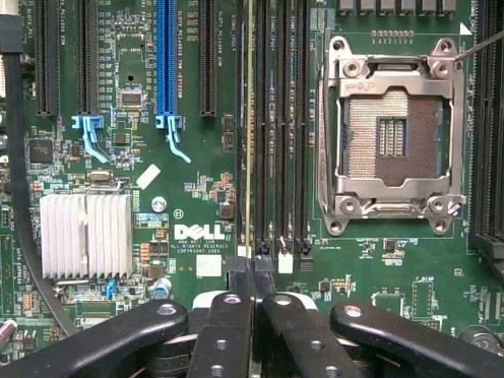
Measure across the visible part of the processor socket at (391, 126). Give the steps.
Physical span ≈ 8.4 cm
Edge pixels: (391, 56), (391, 218)
Span in pixels = 218 − 56 = 162 px
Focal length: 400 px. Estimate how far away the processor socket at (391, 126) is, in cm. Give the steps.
Distance = focal length × physical span / span in pixels = 400 × 8.4 / 162 = 20.7 cm
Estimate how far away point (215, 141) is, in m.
0.21
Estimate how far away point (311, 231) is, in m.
0.21
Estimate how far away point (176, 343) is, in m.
0.09
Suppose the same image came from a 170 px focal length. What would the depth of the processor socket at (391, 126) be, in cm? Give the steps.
Distance = focal length × physical span / span in pixels = 170 × 8.4 / 162 = 8.8 cm
